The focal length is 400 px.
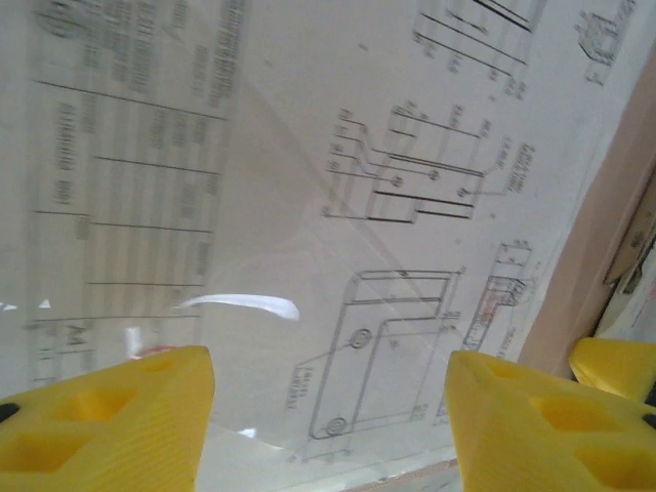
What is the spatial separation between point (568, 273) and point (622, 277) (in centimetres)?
5.6

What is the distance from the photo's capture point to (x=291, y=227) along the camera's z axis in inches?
4.58

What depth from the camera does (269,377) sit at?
0.133 metres

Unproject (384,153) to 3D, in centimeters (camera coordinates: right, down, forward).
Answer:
(1.8, -2.8, 12.2)

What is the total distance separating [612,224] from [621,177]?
2.5 centimetres

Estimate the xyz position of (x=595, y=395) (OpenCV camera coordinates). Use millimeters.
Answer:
(47, 26, 70)

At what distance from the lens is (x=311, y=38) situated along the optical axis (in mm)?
99

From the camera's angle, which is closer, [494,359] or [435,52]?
[494,359]

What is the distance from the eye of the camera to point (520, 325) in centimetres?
19.4

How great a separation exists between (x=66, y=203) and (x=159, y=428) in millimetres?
54

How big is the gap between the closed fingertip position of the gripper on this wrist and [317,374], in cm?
5.1

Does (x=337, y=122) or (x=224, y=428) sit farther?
(x=224, y=428)

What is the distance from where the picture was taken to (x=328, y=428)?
0.515ft

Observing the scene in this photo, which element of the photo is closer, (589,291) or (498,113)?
(498,113)

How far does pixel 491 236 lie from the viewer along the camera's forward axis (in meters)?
0.159

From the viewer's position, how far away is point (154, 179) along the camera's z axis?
95 mm

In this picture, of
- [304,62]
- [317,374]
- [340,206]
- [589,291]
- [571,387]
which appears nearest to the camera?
[571,387]

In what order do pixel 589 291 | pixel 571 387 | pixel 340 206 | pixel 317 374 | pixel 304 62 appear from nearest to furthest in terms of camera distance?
1. pixel 571 387
2. pixel 304 62
3. pixel 340 206
4. pixel 317 374
5. pixel 589 291

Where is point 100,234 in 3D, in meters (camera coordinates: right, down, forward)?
(-0.053, -0.002, 0.094)

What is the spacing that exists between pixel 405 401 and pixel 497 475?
11.0cm

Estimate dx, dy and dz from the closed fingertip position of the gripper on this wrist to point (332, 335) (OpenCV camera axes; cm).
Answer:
(0.1, 0.2, 4.4)

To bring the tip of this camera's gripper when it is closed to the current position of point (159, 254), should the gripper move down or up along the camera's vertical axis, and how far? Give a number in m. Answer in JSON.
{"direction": "up", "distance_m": 0.027}

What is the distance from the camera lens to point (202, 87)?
9.2 centimetres

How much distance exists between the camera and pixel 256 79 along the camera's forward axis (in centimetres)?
9.7

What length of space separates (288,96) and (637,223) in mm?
206

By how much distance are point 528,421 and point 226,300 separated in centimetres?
8.1

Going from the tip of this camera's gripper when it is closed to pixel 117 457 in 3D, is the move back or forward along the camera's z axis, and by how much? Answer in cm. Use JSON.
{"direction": "back", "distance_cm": 4.0}
